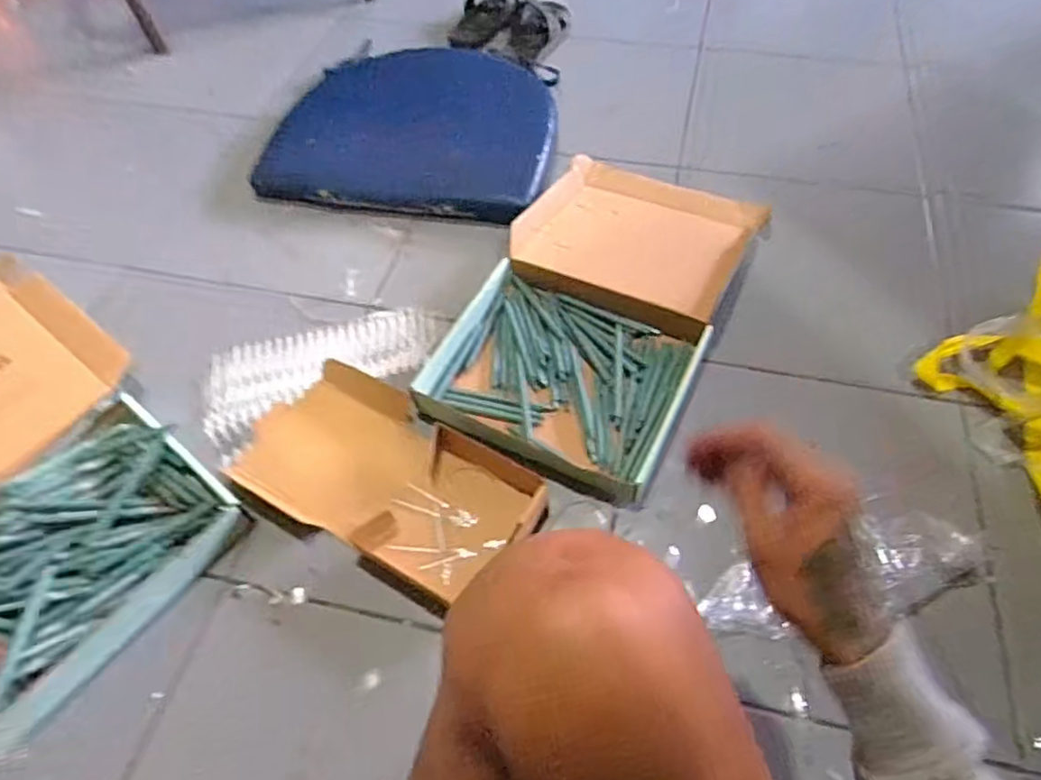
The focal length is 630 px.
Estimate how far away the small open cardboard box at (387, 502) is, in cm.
75.0
